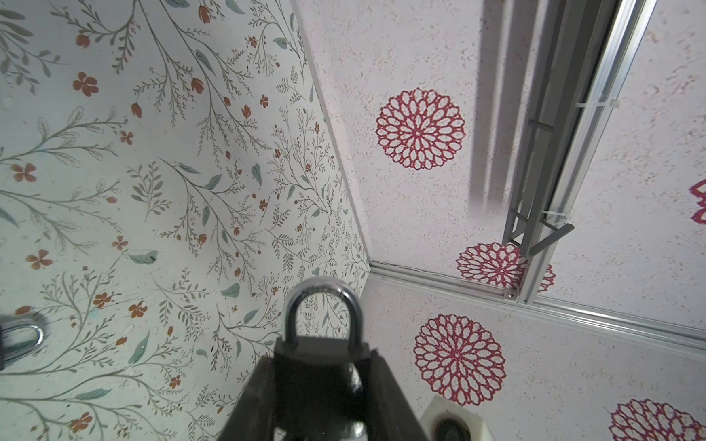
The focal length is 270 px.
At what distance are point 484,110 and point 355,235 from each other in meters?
0.397

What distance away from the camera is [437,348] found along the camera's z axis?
74.9cm

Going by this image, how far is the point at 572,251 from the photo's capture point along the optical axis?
62.1 cm

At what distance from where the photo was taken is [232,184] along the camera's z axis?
347mm

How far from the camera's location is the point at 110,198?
22.4 cm

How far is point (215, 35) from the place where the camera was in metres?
0.302

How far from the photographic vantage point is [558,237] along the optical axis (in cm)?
52.6

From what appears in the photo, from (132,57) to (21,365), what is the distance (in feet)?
0.842

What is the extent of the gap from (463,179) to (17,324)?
0.657 meters

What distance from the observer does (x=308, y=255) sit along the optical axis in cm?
54.0

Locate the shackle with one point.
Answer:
(322, 299)

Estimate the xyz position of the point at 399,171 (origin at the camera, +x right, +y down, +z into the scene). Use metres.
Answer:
(0.103, -0.108, 0.646)

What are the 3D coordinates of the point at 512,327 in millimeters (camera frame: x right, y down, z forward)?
(401, 257, 747)

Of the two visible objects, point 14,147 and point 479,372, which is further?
point 479,372

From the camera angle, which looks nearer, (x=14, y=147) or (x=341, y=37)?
(x=14, y=147)

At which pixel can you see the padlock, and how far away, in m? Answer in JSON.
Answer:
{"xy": [314, 390], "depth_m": 0.086}

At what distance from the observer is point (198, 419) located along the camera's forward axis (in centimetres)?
33.9

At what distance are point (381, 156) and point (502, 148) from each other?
0.766 feet

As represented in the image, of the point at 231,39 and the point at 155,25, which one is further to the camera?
the point at 231,39
